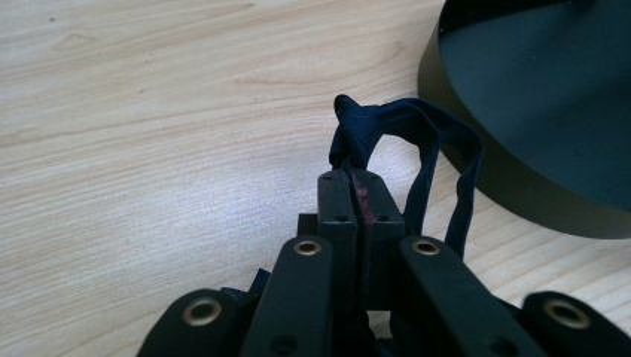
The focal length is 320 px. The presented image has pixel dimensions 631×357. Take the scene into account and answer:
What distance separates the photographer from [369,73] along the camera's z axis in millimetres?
177

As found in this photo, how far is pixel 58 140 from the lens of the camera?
0.494 feet

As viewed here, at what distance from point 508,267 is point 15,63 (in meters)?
0.260

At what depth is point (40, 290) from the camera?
0.401 feet

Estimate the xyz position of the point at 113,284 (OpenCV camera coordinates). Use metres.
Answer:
(-0.078, 0.041, 0.124)

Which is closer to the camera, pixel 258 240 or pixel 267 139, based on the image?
pixel 258 240

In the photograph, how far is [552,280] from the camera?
0.133 m

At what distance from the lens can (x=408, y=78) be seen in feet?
0.582

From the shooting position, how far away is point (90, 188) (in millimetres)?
141

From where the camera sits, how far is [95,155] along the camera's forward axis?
0.485 ft

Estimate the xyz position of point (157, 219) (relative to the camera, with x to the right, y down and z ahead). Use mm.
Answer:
(-67, 17, 137)

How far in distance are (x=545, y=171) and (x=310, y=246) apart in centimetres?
13.9

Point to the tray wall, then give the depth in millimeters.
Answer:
[521, 185], 130 millimeters

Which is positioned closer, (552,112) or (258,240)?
(258,240)

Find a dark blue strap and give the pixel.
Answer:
(415, 140)

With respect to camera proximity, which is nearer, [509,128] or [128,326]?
[128,326]

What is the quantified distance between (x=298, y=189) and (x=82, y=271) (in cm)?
9.2

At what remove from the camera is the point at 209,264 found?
13.0cm

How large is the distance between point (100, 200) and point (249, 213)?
0.065 meters
